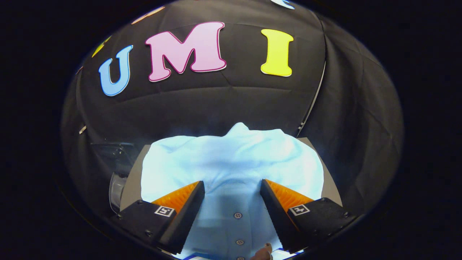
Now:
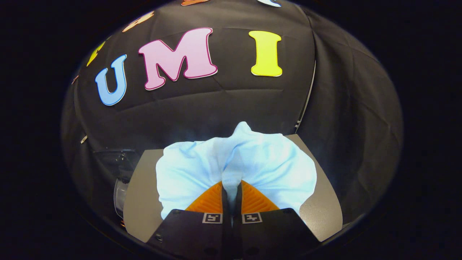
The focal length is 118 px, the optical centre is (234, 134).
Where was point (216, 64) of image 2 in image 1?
[225, 59]
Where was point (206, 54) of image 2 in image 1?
[216, 48]
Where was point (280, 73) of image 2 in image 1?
[289, 74]
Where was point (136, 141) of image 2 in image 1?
[135, 134]
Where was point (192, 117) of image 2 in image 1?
[196, 112]
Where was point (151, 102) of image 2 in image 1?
[154, 94]
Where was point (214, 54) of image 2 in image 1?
[224, 49]
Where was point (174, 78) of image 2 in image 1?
[180, 70]
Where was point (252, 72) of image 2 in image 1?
[262, 70]
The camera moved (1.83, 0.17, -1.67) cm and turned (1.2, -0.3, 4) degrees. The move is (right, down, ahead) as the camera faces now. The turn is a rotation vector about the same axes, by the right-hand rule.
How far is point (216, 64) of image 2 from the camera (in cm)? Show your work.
In image 1: (225, 59)
Lens distortion: too large to triangulate
Depth by eye ≈ 39.9 cm
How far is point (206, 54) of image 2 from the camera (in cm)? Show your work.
In image 1: (216, 48)
Lens distortion: too large to triangulate
Depth by eye ≈ 36.0 cm
